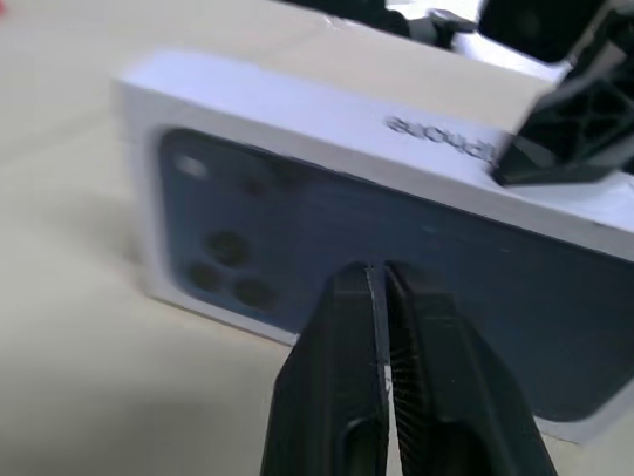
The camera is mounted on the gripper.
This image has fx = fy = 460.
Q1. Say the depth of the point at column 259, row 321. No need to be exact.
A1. 18 centimeters

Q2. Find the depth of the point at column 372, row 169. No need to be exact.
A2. 12 centimeters

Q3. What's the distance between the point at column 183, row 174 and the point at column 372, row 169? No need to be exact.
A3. 6 centimeters

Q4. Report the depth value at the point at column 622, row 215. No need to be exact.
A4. 11 centimeters

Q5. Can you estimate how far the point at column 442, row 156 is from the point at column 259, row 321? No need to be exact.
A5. 9 centimeters

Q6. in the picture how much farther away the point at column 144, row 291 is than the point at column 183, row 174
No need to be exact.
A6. 5 centimeters

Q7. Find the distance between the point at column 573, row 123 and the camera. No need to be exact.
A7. 12 centimeters

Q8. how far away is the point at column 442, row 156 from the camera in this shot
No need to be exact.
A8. 12 centimeters

